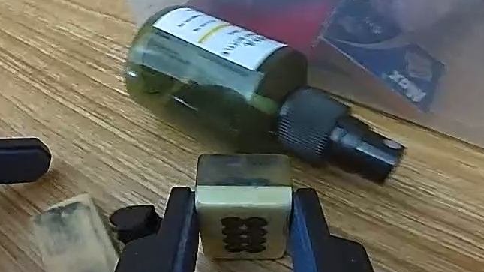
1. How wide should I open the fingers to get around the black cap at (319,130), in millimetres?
That'd be about 17 mm.
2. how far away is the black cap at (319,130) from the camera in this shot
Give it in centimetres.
Roughly 13.4 cm.
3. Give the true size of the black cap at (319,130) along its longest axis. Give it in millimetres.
Roughly 38 mm.
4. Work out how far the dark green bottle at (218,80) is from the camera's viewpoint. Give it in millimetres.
About 139 mm.
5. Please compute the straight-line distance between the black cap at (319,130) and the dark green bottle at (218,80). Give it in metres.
roughly 0.033 m
